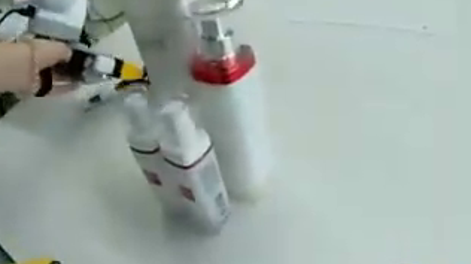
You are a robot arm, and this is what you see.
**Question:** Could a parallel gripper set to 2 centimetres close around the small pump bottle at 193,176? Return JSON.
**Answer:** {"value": false}

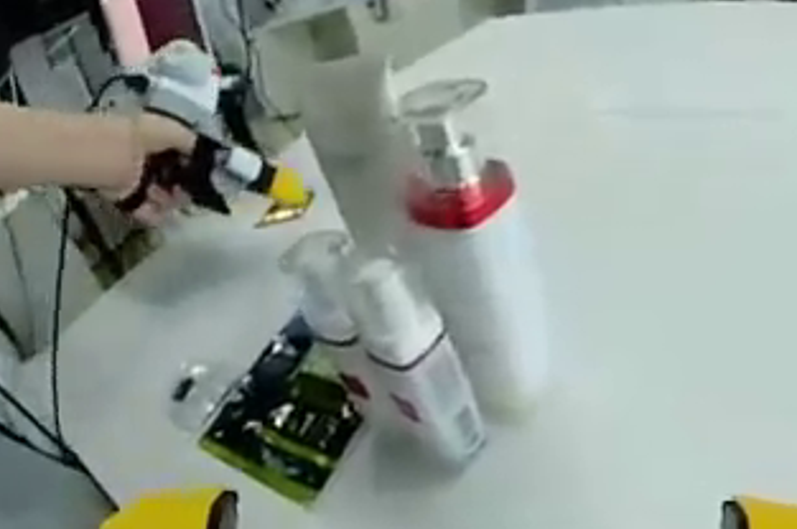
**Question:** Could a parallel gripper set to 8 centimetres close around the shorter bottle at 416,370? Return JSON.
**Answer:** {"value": true}

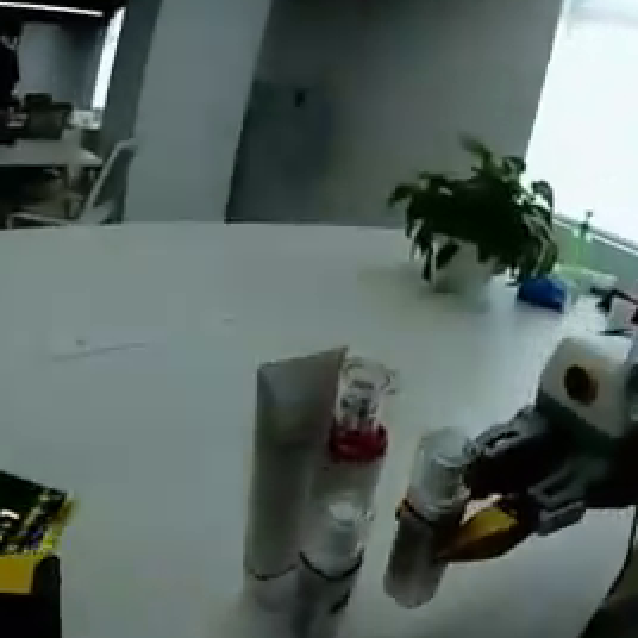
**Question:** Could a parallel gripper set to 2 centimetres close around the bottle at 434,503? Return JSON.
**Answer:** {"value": false}

